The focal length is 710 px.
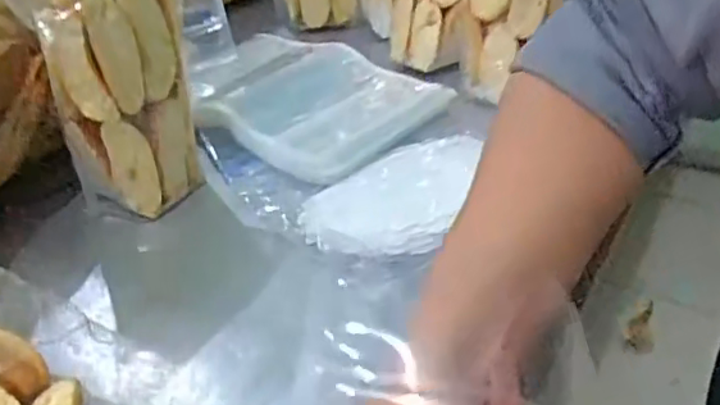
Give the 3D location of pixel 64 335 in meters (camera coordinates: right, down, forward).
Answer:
(-0.188, 0.084, 0.447)

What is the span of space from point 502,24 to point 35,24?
446mm

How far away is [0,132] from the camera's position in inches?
22.67

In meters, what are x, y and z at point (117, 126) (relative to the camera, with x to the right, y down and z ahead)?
(-0.196, -0.062, 0.569)

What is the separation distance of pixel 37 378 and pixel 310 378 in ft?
0.562

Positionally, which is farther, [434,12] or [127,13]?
[434,12]

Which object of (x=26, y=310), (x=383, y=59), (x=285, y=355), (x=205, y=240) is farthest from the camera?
(x=383, y=59)

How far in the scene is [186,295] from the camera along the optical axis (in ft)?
1.799

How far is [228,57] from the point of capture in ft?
2.653

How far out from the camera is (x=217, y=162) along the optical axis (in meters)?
0.694

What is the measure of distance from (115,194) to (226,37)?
288 millimetres

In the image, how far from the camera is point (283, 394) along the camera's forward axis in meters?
0.459

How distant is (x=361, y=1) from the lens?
1049mm

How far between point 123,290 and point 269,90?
29.6 centimetres

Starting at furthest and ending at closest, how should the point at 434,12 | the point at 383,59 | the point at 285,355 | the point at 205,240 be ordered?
the point at 383,59 > the point at 434,12 > the point at 205,240 > the point at 285,355

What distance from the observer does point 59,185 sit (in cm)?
61.5

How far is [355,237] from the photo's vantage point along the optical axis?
555 millimetres

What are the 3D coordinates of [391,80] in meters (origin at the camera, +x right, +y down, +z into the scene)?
(0.033, -0.131, 0.763)

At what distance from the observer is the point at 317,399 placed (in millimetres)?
456

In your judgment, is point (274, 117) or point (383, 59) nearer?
point (274, 117)

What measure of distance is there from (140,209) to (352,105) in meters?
0.242

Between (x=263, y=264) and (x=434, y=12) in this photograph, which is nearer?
(x=263, y=264)

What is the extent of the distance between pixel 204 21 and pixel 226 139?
191 mm
